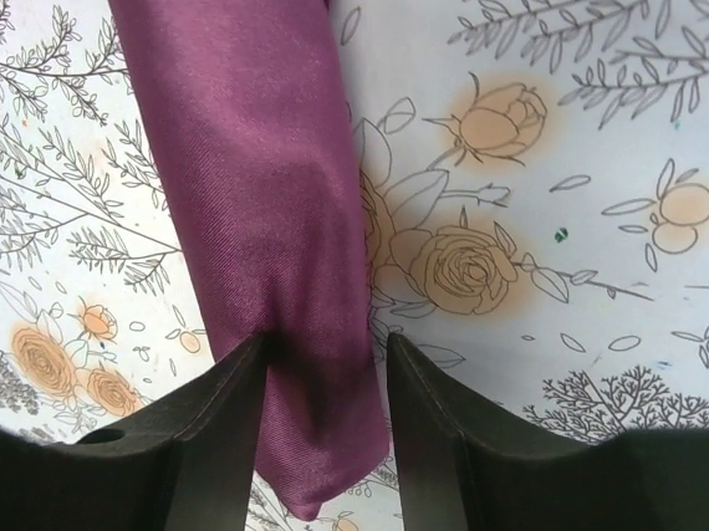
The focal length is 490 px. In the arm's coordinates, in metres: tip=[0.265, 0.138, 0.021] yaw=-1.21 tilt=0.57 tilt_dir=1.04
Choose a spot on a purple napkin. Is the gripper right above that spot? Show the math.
Purple napkin: pixel (231, 59)
Where the gripper would land: (325, 345)
Error right in the image ≈ -0.019 m
Error up in the image ≈ 0.080 m
Image right, in the arm's axes = (cos(yaw), sin(yaw)) = (cos(-1.21), sin(-1.21)) = (0.353, -0.936)
Image up, in the arm's axes = (-sin(yaw), cos(yaw)) = (0.936, 0.353)
Move = error right × image right + error up × image up = -0.019 × (0.353, -0.936) + 0.080 × (0.936, 0.353) = (0.068, 0.046) m
New position = tip + move = (0.265, 0.138) + (0.068, 0.046) = (0.333, 0.184) m
Distance to move = √(0.068² + 0.046²) = 0.082 m
Lined up (within 0.02 m)? 0.082 ≥ 0.02, so no
